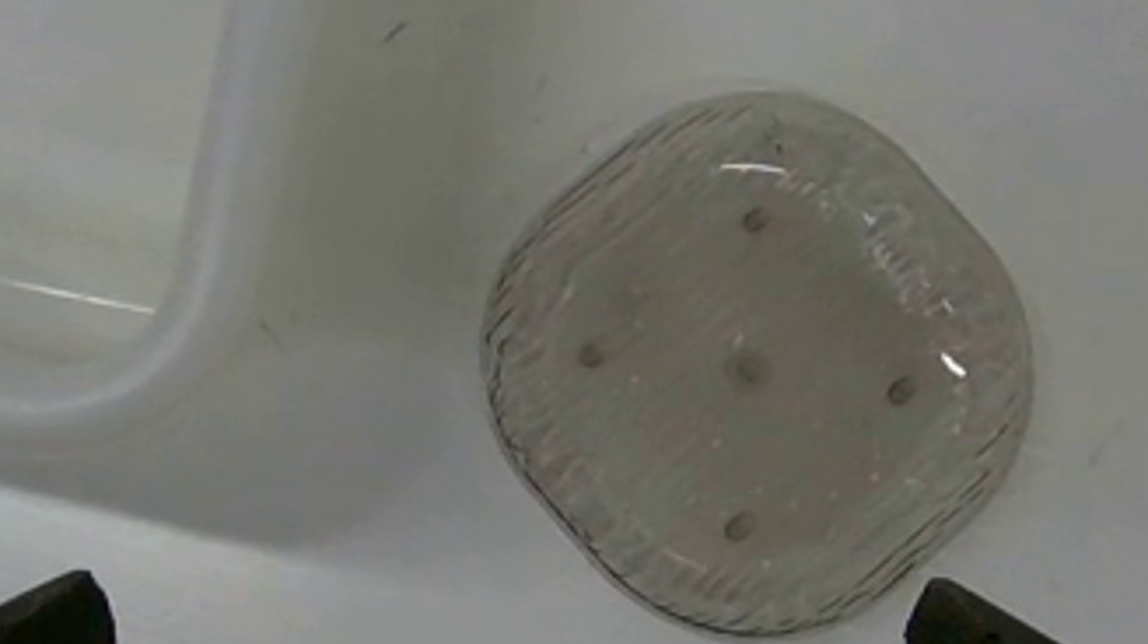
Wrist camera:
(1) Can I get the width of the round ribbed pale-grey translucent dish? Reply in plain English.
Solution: I'd estimate 14.8 cm.
